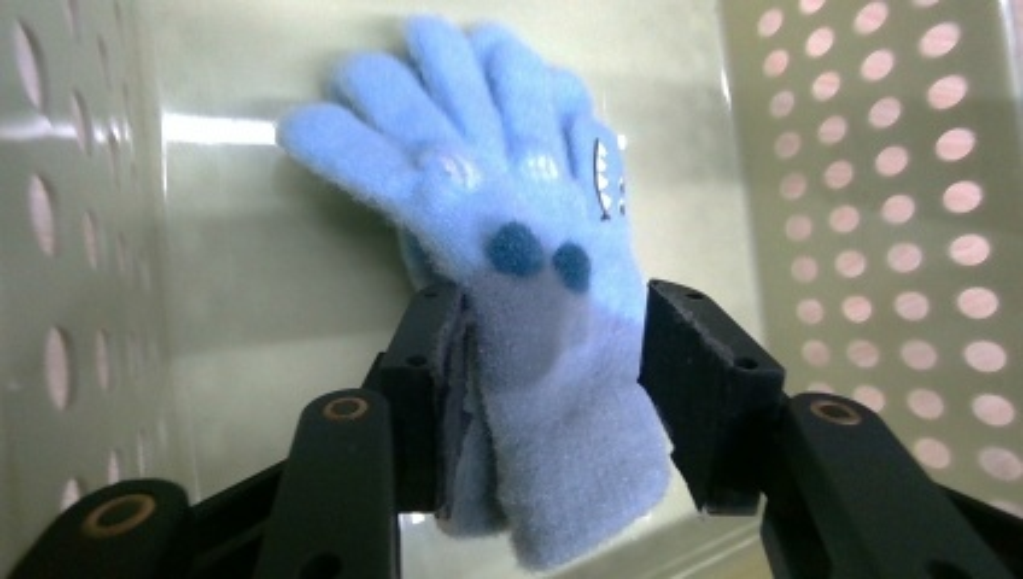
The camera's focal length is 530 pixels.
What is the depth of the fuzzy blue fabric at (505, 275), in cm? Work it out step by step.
Real size ≈ 12.9 cm
Edges: (408, 45), (614, 534)
Apparent size = sqrt((614 - 408)^2 + (534 - 45)^2) = 531 px
Depth = focal length * real size / apparent size = 530 * 12.9 / 531 = 12.9 cm
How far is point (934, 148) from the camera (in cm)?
15.1
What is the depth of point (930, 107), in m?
0.152
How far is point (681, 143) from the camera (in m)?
0.193
